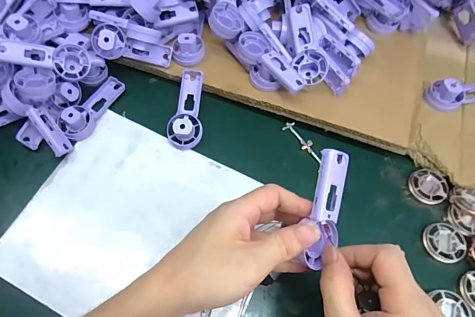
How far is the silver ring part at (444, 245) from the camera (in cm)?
34.6
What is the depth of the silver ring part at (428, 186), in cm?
37.4
